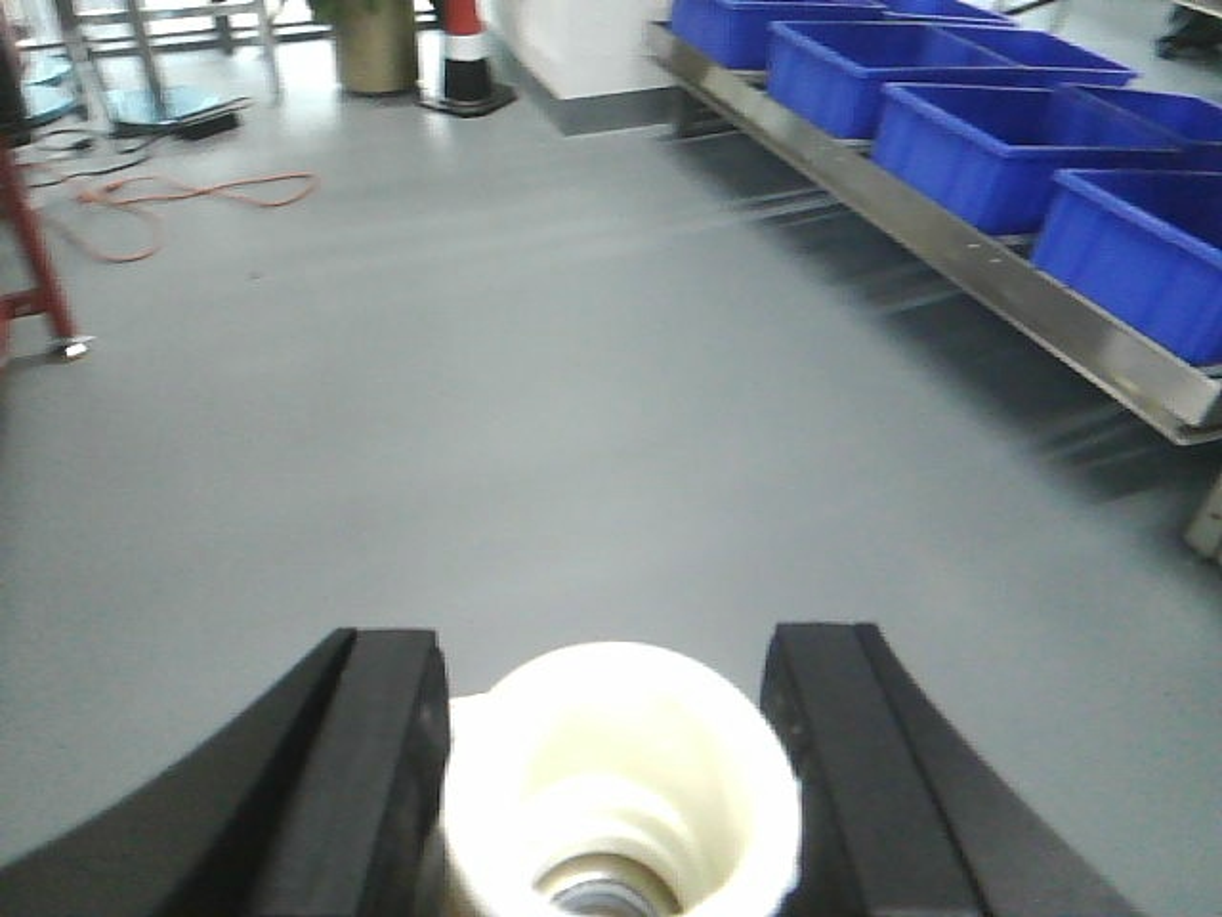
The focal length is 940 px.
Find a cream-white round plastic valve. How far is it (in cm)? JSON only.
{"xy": [621, 784], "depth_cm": 13.3}
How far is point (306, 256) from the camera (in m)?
2.547
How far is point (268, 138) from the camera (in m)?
3.257
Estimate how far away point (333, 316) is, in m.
2.279
